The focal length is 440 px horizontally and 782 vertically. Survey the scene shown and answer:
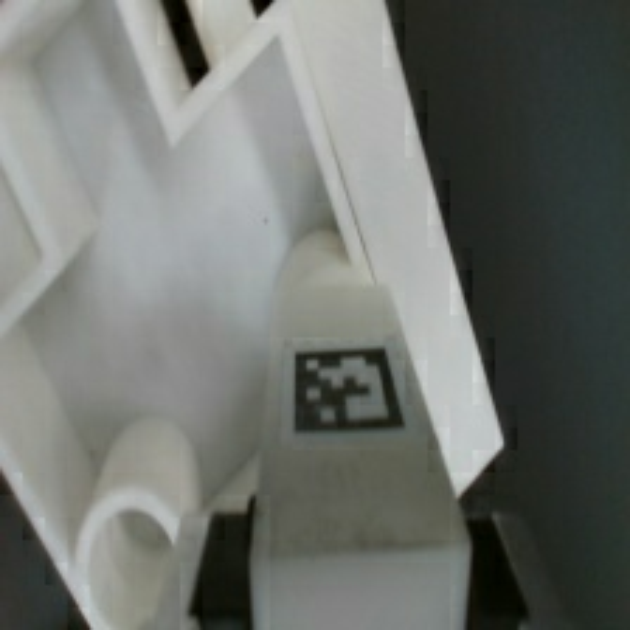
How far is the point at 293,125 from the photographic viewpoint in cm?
13.9

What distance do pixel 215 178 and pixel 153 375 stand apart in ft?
0.141

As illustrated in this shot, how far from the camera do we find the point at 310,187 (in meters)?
0.143

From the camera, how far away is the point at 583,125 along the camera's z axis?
0.152 m

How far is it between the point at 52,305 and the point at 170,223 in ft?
0.130

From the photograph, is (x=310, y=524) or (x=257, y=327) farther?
(x=257, y=327)

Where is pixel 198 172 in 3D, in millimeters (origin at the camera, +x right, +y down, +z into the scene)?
(-38, -24, 138)

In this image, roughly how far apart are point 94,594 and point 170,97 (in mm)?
86

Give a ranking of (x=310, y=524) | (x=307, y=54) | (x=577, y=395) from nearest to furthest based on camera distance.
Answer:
(x=310, y=524) < (x=307, y=54) < (x=577, y=395)

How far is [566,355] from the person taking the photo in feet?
0.549

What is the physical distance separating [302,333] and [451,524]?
39mm

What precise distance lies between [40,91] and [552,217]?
165 millimetres

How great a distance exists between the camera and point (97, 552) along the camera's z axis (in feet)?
0.442

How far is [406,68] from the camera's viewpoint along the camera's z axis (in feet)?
0.462

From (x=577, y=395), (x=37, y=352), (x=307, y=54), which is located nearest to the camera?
(x=307, y=54)

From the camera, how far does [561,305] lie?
0.163 m

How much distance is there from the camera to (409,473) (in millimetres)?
70

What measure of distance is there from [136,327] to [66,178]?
0.033 meters

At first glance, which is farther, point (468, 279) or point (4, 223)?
point (468, 279)

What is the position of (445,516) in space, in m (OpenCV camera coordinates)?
(0.019, 0.017, 0.066)

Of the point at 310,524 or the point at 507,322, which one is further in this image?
the point at 507,322

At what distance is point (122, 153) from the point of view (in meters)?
0.134

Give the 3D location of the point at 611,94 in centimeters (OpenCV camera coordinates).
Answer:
(9.9, -4.1, 15.1)
